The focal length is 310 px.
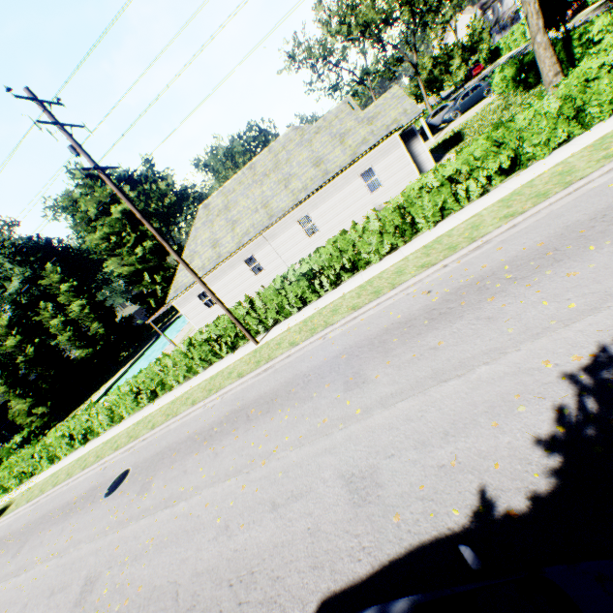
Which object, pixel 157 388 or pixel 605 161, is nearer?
pixel 605 161

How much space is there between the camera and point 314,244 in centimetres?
2208

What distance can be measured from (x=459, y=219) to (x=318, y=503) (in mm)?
10101

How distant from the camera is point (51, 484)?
16.9m

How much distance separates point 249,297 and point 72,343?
3963 centimetres

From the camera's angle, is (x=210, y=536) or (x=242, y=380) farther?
(x=242, y=380)

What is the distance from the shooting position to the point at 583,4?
35987mm

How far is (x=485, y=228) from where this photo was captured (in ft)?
30.7

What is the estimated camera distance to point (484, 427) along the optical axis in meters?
4.74

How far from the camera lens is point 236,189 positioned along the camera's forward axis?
968 inches

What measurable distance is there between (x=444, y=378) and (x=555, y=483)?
2426mm

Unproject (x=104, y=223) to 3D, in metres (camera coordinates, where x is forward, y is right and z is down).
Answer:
(48.37, -31.57, -12.98)

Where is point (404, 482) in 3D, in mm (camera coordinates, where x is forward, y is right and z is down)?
(4845, 1529, 2759)

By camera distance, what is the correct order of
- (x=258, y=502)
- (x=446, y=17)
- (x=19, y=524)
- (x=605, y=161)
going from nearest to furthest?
(x=258, y=502)
(x=605, y=161)
(x=19, y=524)
(x=446, y=17)

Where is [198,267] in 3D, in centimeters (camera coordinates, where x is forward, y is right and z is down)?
(2408, -843, -301)

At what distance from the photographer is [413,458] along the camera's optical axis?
199 inches

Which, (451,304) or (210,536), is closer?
(210,536)

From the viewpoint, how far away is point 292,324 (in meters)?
13.2

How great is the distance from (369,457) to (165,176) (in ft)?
279

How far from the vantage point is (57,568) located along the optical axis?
9.50m

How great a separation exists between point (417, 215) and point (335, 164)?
1024 cm

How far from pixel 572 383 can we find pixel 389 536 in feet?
11.2

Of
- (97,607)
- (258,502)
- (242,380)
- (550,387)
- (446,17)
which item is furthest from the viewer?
(446,17)
